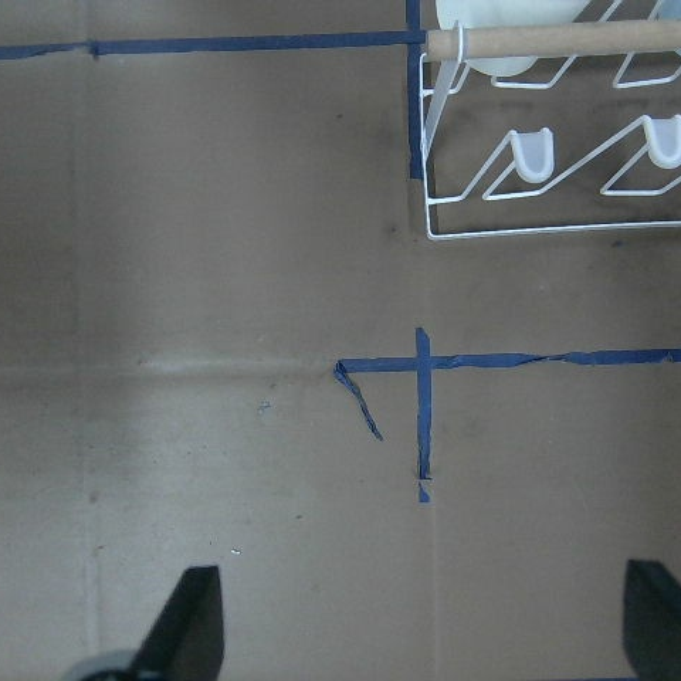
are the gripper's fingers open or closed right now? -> it's open, with the two dark fingers spread far apart.
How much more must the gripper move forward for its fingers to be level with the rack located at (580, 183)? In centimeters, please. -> approximately 33.8cm
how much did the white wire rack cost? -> can't tell from the photo
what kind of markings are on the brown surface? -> there are strips of blue tape on it, some of them crossing each other.
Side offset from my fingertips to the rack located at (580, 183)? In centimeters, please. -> right by 14.0cm
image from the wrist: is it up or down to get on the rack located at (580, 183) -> up
